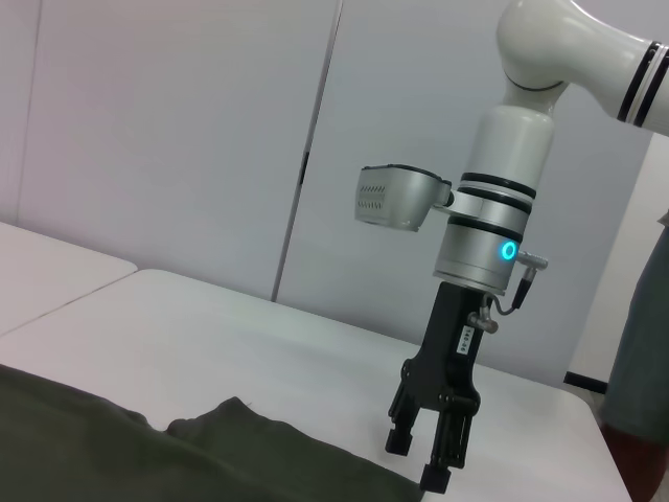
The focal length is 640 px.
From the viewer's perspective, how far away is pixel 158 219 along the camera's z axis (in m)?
0.821

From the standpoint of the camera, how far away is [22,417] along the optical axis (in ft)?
1.508

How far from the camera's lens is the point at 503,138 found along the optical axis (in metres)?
0.444

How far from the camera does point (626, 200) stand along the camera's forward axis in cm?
73.5

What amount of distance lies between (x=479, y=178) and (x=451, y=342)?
11.7 cm

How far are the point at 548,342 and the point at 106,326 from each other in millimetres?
509

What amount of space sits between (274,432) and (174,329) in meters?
0.205

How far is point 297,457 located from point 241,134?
0.424 meters

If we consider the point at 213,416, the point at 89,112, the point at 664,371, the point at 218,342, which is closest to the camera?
the point at 213,416

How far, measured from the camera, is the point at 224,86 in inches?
30.08

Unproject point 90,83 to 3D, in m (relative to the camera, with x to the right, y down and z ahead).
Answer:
(-0.291, -0.211, 0.788)

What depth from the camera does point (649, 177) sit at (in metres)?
2.037

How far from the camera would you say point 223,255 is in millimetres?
818

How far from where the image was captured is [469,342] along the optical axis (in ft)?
1.473

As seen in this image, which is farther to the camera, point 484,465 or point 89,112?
point 89,112

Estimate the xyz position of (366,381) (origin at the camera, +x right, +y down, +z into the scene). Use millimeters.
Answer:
(40, 131, 660)

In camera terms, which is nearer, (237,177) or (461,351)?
(461,351)

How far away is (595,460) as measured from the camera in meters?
0.611

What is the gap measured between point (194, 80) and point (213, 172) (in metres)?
0.111

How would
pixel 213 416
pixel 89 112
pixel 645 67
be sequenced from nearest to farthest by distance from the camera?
pixel 645 67, pixel 213 416, pixel 89 112

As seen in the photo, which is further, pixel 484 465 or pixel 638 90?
pixel 484 465

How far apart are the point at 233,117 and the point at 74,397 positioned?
40.0cm

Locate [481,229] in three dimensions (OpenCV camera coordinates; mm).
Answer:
(106, -17, 439)
